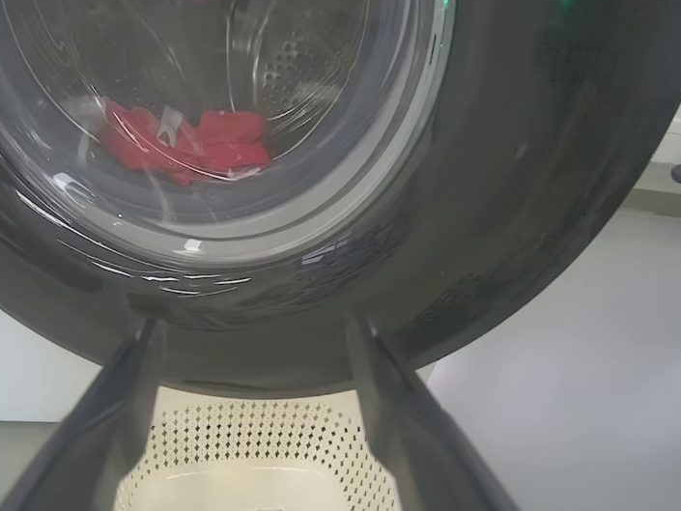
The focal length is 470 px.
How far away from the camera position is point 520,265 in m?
0.284

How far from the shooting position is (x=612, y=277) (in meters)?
1.163

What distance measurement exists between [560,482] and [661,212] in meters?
1.160

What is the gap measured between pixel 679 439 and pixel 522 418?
0.251 meters

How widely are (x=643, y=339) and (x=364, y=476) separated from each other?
72.3cm

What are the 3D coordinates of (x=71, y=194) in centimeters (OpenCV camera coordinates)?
(-21.4, -5.0, 35.0)

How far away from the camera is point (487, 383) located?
789 millimetres

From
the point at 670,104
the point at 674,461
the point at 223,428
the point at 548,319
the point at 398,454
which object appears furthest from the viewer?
the point at 548,319

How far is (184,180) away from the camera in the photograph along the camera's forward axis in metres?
0.409

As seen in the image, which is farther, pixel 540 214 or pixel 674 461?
pixel 674 461

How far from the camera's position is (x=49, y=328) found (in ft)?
1.118

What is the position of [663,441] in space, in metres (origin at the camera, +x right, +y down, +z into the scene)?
(0.486, 0.285, 0.768)

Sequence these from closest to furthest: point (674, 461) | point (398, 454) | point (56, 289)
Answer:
point (398, 454) < point (56, 289) < point (674, 461)

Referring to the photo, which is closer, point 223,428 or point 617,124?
point 617,124

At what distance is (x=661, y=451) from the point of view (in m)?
0.751

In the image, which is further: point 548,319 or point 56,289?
point 548,319

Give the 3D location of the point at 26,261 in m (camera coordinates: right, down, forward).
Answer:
(-0.248, 0.004, 0.337)

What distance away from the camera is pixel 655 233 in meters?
1.414

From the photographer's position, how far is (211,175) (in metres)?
0.422

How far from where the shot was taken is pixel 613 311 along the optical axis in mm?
1041

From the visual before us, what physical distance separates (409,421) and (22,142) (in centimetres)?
37.5

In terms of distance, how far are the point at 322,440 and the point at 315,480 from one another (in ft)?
0.173

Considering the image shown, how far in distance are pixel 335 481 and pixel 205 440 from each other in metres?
0.166
